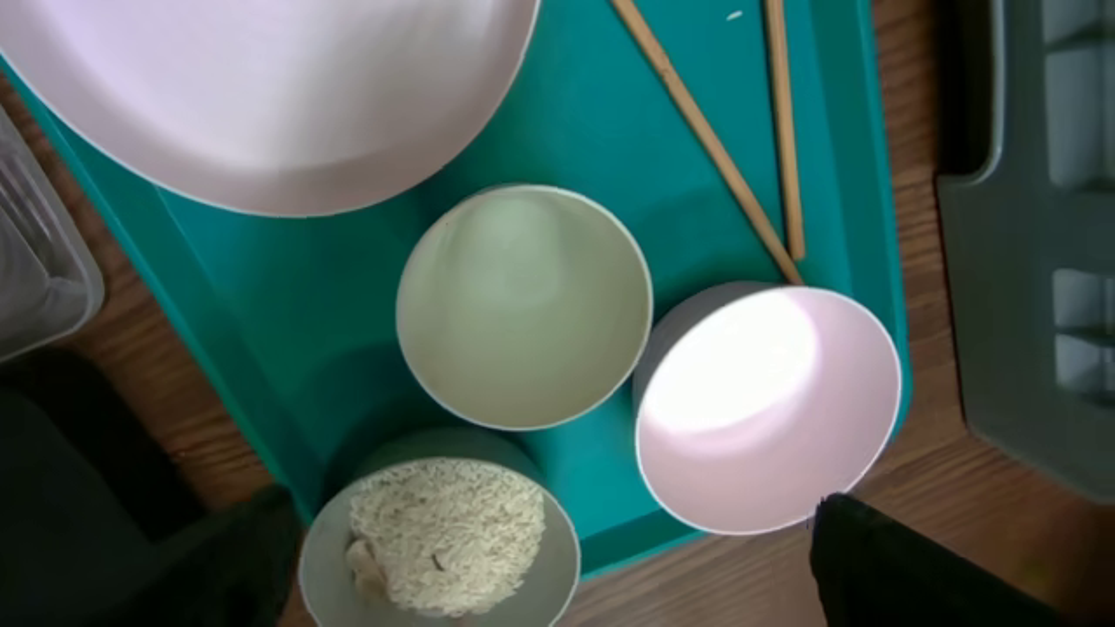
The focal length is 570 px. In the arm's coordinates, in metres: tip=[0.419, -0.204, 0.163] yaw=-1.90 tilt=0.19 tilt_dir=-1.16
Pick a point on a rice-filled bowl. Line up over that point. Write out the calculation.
Rice-filled bowl: pixel (443, 540)
Spot straight below the gripper: (505, 273)
Offset right in the picture ~ -0.033 m
Offset up in the picture ~ -0.131 m
Picture right, in the arm's axes = (cos(yaw), sin(yaw)) = (cos(-1.90), sin(-1.90)) = (-0.323, -0.946)
Picture up, in the arm's axes = (-sin(yaw), cos(yaw)) = (0.946, -0.323)
Move = offset right * picture right + offset up * picture up = -0.033 * (-0.323, -0.946) + (-0.131) * (0.946, -0.323) = (-0.113, 0.074) m
Goal = tip + move = (0.419, -0.204) + (-0.113, 0.074) = (0.306, -0.130) m
Length of the move = sqrt((-0.113)**2 + 0.074**2) = 0.135 m
Lined up to begin with (within 0.02 m)? 0.135 >= 0.02, so no
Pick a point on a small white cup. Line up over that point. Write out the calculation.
Small white cup: pixel (521, 305)
Spot straight below the gripper: (505, 273)
Offset right in the picture ~ 0.007 m
Offset up in the picture ~ -0.014 m
Picture right, in the arm's axes = (cos(yaw), sin(yaw)) = (cos(-1.90), sin(-1.90)) = (-0.323, -0.946)
Picture up, in the arm's axes = (-sin(yaw), cos(yaw)) = (0.946, -0.323)
Move = offset right * picture right + offset up * picture up = 0.007 * (-0.323, -0.946) + (-0.014) * (0.946, -0.323) = (-0.016, -0.002) m
Goal = tip + move = (0.419, -0.204) + (-0.016, -0.002) = (0.403, -0.206) m
Length of the move = sqrt((-0.016)**2 + (-0.002)**2) = 0.016 m
Lined up to begin with (within 0.02 m)? 0.016 < 0.02, so yes
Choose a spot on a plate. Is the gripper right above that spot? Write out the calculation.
Plate: pixel (279, 87)
Spot straight below the gripper: (505, 273)
Offset right in the picture ~ -0.083 m
Offset up in the picture ~ 0.073 m
Picture right, in the arm's axes = (cos(yaw), sin(yaw)) = (cos(-1.90), sin(-1.90)) = (-0.323, -0.946)
Picture up, in the arm's axes = (-sin(yaw), cos(yaw)) = (0.946, -0.323)
Move = offset right * picture right + offset up * picture up = -0.083 * (-0.323, -0.946) + 0.073 * (0.946, -0.323) = (0.096, 0.055) m
Goal = tip + move = (0.419, -0.204) + (0.096, 0.055) = (0.515, -0.149) m
Length of the move = sqrt(0.096**2 + 0.055**2) = 0.111 m
Lined up (within 0.02 m)? 0.111 >= 0.02, so no
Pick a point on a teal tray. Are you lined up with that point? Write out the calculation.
Teal tray: pixel (575, 141)
Spot straight below the gripper: (505, 273)
Offset right in the picture ~ 0.030 m
Offset up in the picture ~ 0.055 m
Picture right, in the arm's axes = (cos(yaw), sin(yaw)) = (cos(-1.90), sin(-1.90)) = (-0.323, -0.946)
Picture up, in the arm's axes = (-sin(yaw), cos(yaw)) = (0.946, -0.323)
Move = offset right * picture right + offset up * picture up = 0.030 * (-0.323, -0.946) + 0.055 * (0.946, -0.323) = (0.042, -0.046) m
Goal = tip + move = (0.419, -0.204) + (0.042, -0.046) = (0.461, -0.250) m
Length of the move = sqrt(0.042**2 + (-0.046)**2) = 0.062 m
Lined up (within 0.02 m)? 0.062 >= 0.02, so no
